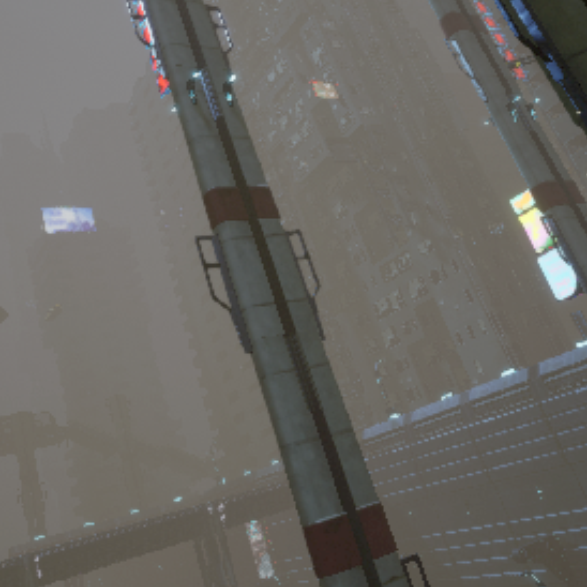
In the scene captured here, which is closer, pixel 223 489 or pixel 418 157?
pixel 418 157

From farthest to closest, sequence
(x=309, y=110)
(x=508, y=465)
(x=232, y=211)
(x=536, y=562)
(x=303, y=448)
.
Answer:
(x=309, y=110), (x=508, y=465), (x=536, y=562), (x=232, y=211), (x=303, y=448)

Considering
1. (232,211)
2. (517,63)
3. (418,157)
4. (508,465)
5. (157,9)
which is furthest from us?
(418,157)

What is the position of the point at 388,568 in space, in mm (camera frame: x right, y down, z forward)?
(2062, 6249, 17871)

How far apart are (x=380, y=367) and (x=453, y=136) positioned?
25917 mm

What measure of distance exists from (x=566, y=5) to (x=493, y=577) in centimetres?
4597

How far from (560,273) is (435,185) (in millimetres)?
41403

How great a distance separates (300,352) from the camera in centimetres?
1877

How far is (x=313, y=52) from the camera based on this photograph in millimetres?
74539

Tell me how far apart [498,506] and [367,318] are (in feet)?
101

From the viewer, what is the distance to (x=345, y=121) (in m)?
71.9

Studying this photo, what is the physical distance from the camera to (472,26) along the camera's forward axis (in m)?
31.3

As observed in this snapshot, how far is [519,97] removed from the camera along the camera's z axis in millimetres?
29474

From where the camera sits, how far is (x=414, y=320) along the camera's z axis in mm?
72347

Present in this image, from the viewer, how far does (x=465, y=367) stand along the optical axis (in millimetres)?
68028

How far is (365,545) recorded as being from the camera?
17.6 metres

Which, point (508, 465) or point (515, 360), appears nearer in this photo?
point (508, 465)

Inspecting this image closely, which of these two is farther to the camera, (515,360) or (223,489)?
(223,489)

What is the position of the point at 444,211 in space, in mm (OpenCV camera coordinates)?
(14238, -8593, 68757)

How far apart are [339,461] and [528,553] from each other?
30.6 meters

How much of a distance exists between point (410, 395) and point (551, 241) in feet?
151

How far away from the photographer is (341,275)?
3148 inches

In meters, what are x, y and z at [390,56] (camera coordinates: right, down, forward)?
(10.98, -27.59, 77.70)
